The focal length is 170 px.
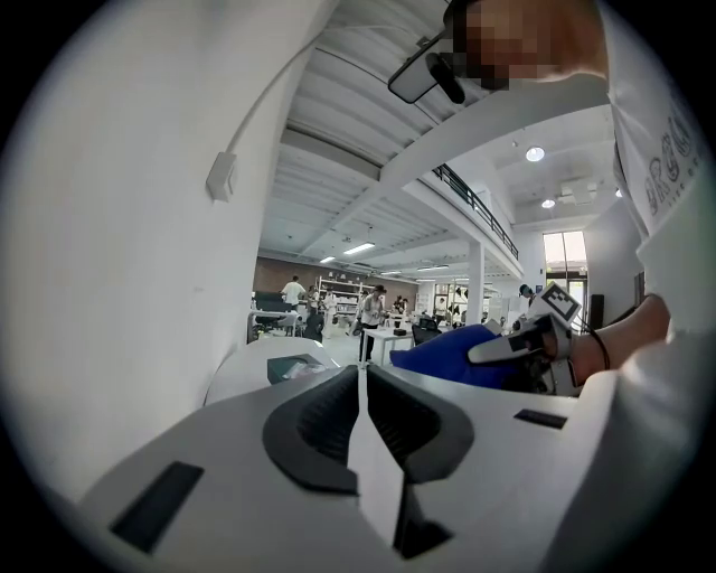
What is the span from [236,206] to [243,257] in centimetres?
53.6

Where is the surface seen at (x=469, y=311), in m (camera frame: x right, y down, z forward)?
(2.101, 0.511, 2.823)

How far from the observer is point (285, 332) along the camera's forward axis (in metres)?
3.247

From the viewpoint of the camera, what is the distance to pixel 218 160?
0.828 ft

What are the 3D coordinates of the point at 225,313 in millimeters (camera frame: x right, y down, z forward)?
(-597, 133, 645)

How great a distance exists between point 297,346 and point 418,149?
6.204 ft

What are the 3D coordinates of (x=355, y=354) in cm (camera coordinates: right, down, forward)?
(-5.1, 153.7, 355.9)

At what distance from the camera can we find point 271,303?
11.538 feet

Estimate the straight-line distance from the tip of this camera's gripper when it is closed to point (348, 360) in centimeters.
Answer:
338.9

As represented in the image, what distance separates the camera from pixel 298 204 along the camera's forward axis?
8.629ft

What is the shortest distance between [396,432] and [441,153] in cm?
171.7

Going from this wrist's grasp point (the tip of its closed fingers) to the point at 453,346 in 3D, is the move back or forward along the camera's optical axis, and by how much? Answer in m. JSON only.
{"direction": "forward", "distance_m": 0.105}

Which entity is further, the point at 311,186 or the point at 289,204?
the point at 289,204

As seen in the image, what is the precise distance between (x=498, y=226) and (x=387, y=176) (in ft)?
13.829

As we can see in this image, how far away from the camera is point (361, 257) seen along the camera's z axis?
172.82 inches

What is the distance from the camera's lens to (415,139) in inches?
49.08

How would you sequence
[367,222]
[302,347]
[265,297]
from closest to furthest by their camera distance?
[302,347] < [367,222] < [265,297]

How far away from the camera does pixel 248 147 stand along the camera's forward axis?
1.444 feet

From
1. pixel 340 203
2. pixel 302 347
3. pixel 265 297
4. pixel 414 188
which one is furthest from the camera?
pixel 265 297

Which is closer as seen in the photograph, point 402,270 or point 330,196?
point 330,196

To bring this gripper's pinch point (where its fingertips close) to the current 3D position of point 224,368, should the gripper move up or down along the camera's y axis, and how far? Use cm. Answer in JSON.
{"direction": "down", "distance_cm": 27.3}

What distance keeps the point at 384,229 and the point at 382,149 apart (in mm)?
1977

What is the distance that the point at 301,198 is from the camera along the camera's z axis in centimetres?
246.7

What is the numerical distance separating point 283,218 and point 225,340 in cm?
312.3

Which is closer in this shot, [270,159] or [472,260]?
[270,159]

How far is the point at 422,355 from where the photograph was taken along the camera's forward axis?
224mm

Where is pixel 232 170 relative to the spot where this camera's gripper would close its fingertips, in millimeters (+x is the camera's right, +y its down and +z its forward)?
(-282, -303, 167)
